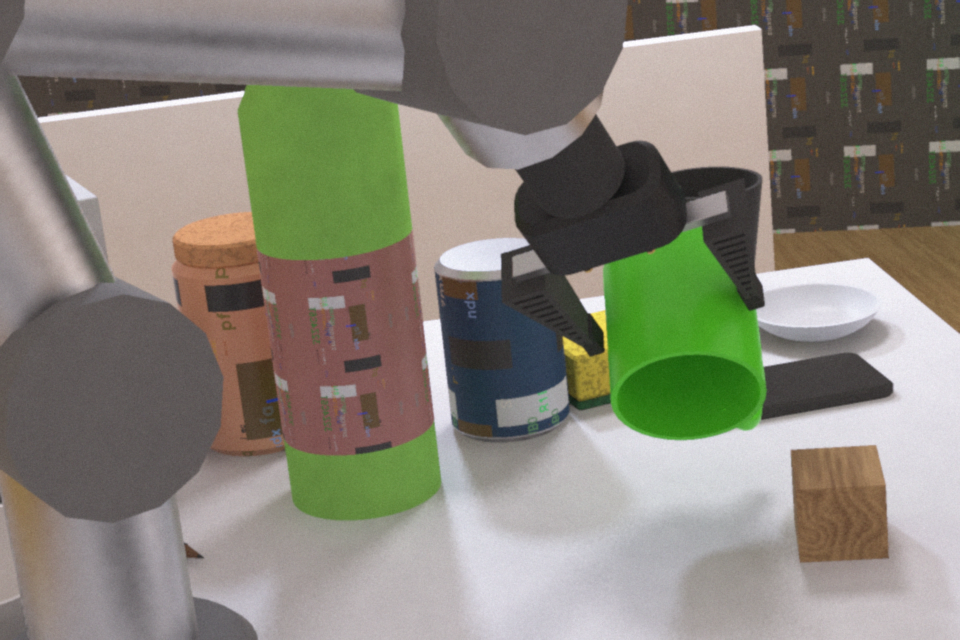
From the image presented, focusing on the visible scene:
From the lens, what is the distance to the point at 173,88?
171.31 inches

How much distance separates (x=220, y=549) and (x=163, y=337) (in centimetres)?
29.3

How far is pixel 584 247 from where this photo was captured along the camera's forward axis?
0.99m

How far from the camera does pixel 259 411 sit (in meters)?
1.23

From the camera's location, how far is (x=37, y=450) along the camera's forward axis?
2.717 feet

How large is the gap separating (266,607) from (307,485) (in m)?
0.11

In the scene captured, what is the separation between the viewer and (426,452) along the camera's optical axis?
3.761ft

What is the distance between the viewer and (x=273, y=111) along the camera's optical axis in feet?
3.50

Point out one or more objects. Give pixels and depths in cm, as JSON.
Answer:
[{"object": "can", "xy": [496, 351], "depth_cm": 119.9}, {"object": "mug", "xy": [680, 321], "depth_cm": 103.9}]

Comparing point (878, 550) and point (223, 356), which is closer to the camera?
point (878, 550)

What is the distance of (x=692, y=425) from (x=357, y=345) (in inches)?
7.42

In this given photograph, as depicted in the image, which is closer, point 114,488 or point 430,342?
point 114,488

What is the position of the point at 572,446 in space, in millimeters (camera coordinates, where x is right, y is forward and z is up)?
(56, 1206, -76)

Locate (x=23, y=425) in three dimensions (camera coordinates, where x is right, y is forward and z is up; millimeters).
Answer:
(-187, 822, -43)

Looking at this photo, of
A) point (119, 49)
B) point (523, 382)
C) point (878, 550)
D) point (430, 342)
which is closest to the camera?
point (119, 49)

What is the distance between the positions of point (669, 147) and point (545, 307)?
0.74 metres

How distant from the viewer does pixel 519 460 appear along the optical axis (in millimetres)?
1194

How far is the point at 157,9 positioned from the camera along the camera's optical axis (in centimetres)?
80.7
